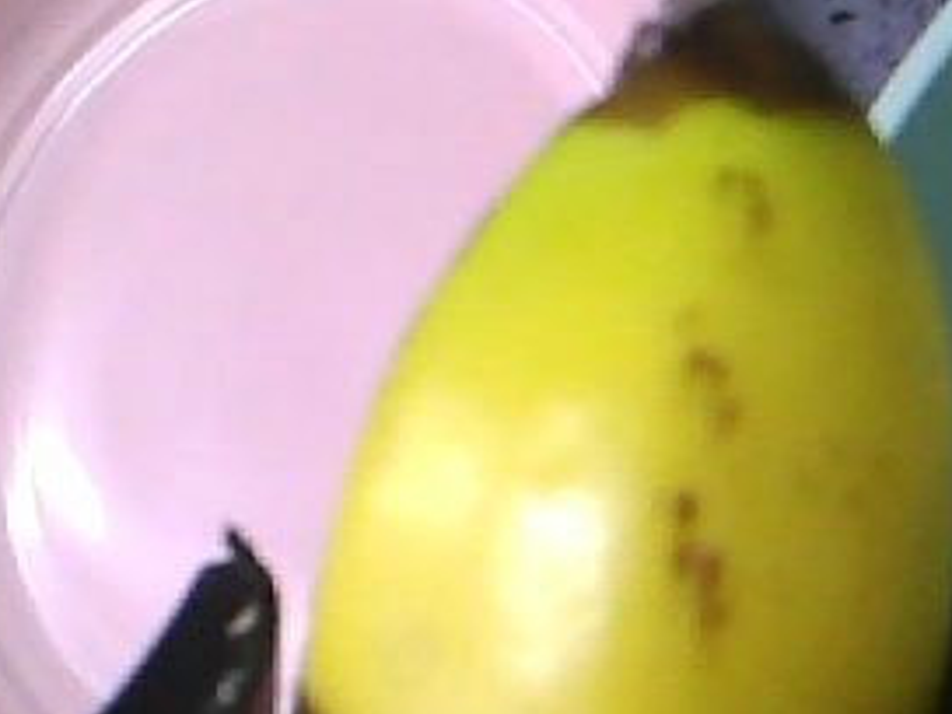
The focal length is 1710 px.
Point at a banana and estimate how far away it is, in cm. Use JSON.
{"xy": [645, 554], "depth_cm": 8.3}
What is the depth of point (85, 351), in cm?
32.6
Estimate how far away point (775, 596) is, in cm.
8.4
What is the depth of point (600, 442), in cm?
8.4
